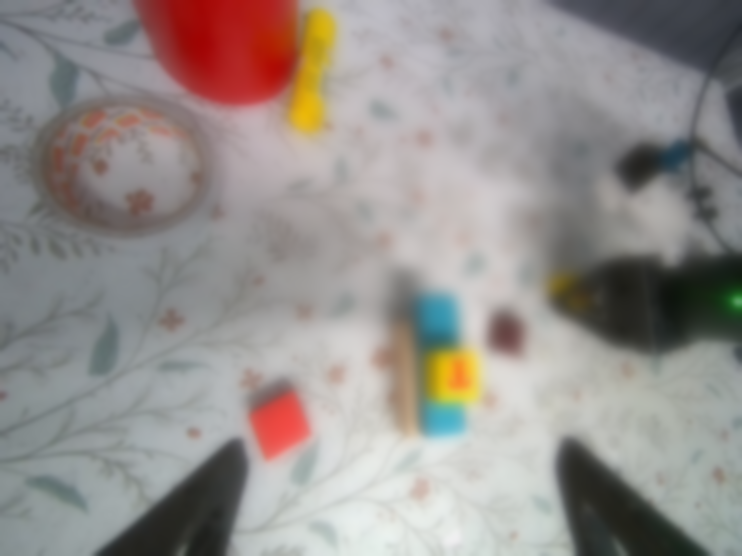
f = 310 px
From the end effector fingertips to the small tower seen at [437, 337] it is 0.130 m.
